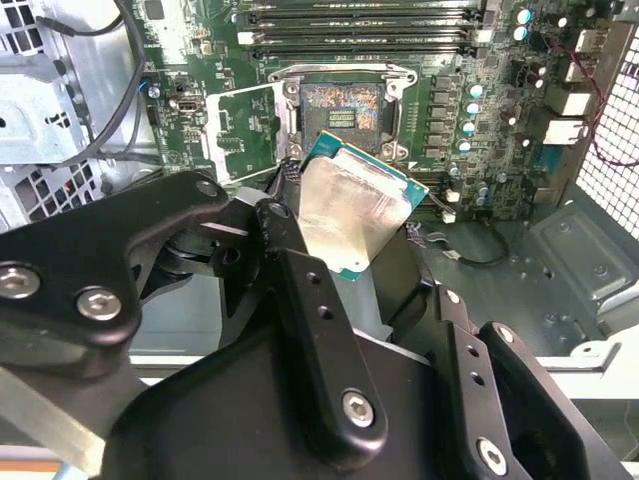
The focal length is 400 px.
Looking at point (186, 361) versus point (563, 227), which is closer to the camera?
point (186, 361)

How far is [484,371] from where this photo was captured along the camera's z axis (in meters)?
0.087

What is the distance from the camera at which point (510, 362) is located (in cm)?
10.2

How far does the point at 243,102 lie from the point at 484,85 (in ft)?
0.560

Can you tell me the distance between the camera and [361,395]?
0.065 m

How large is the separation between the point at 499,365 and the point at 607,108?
8.77 inches

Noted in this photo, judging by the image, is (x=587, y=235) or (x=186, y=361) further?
(x=587, y=235)

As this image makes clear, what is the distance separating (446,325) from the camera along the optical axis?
99 millimetres

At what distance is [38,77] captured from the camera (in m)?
0.201

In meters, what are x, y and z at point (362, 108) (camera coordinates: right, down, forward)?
(0.032, -0.092, 0.281)

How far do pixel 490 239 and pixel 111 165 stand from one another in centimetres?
31.8

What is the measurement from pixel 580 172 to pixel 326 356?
277mm

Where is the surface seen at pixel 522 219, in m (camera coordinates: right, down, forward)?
(0.175, -0.016, 0.336)

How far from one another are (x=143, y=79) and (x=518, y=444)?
0.294m

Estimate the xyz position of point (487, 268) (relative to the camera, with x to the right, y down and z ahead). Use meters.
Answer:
(0.126, 0.022, 0.294)

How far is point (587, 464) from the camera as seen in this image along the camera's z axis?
0.252 ft

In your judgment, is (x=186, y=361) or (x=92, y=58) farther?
(x=92, y=58)

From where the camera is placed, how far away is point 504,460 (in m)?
0.066

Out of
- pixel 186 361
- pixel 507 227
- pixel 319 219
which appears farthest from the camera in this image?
pixel 507 227

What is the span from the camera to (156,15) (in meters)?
0.253

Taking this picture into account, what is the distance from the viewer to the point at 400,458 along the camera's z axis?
0.213ft

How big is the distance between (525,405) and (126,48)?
0.313 meters

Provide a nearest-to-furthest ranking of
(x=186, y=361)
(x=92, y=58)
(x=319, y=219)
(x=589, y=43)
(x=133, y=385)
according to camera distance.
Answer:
(x=133, y=385), (x=319, y=219), (x=186, y=361), (x=589, y=43), (x=92, y=58)
